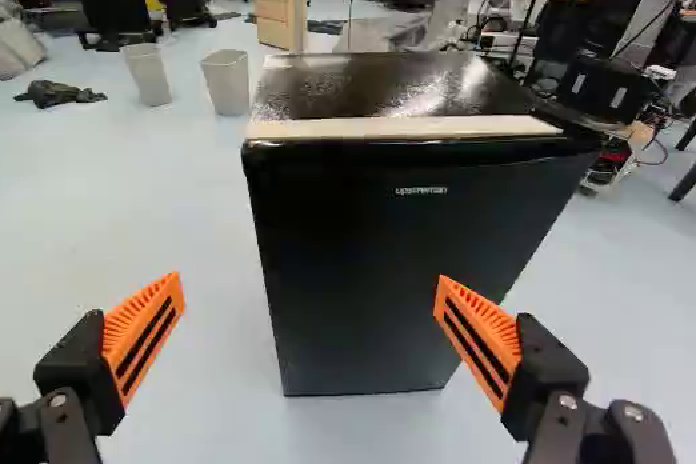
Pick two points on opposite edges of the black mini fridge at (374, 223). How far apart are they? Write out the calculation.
Physical span ~ 45.9 cm
Endpoints: (255, 226), (553, 220)
Apparent span = sqrt((553 - 255)**2 + (226 - 220)**2) = 298 px
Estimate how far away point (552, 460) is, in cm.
8.6
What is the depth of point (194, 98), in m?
2.584
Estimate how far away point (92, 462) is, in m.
0.085
